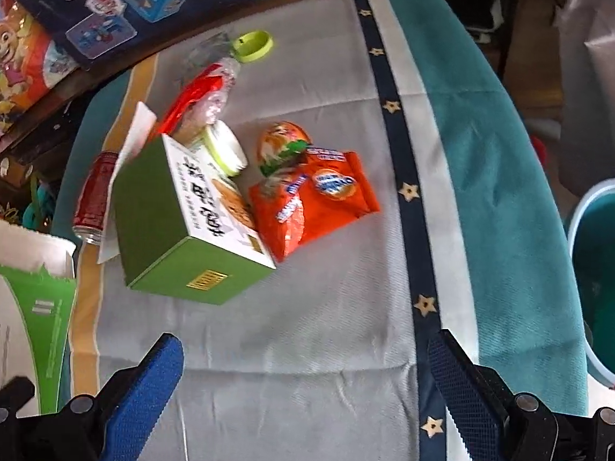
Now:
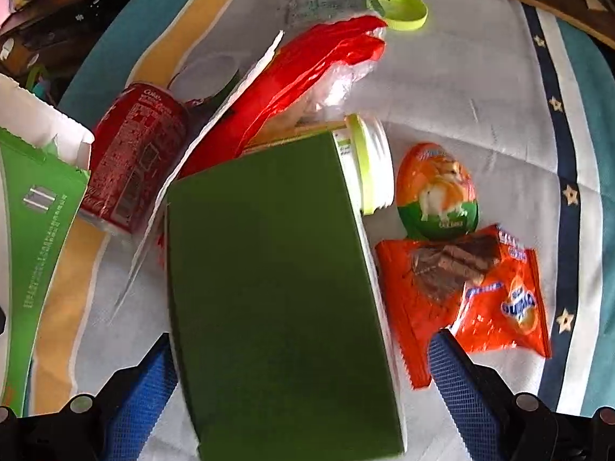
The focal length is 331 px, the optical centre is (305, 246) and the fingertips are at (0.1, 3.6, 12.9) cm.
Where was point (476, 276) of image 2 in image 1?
[288, 177]
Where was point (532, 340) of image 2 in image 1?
[353, 203]
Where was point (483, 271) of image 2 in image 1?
[291, 172]
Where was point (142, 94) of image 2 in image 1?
[105, 157]
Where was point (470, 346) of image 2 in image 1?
[320, 228]
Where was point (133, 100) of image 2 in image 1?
[101, 162]
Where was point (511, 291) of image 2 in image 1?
[317, 176]
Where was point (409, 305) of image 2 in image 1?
[264, 214]
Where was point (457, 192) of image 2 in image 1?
[281, 140]
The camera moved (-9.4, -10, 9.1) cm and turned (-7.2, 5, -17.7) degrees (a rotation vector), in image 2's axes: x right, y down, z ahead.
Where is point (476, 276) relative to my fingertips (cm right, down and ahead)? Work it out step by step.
Match in image 1: (288, 177)
Lens distortion: too large to triangulate
Depth ≈ 14.3 cm
Right of the camera ≈ 8.2 cm
Down from the camera ≈ 1.5 cm
From the fingertips = (right, down, depth) − fingertips = (8.2, 1.5, 14.3) − (0.1, 3.6, 12.9) = (8.1, -2.1, 1.4) cm
Is that point where the fingertips would close? no
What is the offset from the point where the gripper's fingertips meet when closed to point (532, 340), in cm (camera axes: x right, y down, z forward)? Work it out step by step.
Match in image 1: (353, 203)
Lens distortion: too large to triangulate
Depth ≈ 14.0 cm
Right of the camera ≈ 12.0 cm
Down from the camera ≈ 5.0 cm
From the fingertips = (right, down, depth) − fingertips = (12.0, 5.0, 14.0) − (0.1, 3.6, 12.9) = (11.9, 1.4, 1.1) cm
Is that point where the fingertips would close? no
